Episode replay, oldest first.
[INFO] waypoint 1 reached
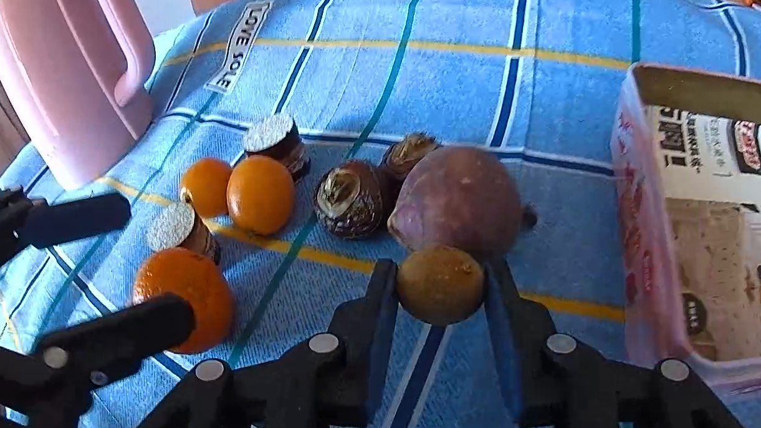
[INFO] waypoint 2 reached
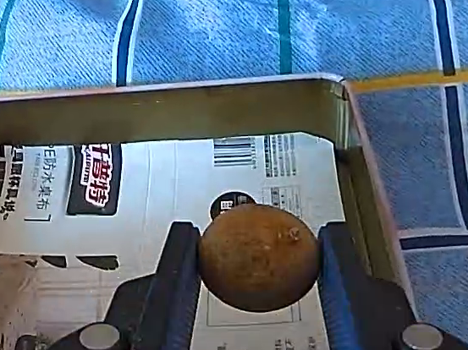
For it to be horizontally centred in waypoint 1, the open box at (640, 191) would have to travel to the left.
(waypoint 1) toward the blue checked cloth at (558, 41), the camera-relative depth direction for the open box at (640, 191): farther
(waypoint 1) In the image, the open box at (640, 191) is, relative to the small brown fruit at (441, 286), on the right.
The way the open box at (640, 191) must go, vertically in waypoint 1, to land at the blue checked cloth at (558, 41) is up.
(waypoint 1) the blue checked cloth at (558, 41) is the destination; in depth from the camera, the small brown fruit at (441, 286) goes farther
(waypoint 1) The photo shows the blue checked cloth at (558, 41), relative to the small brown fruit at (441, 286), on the right.
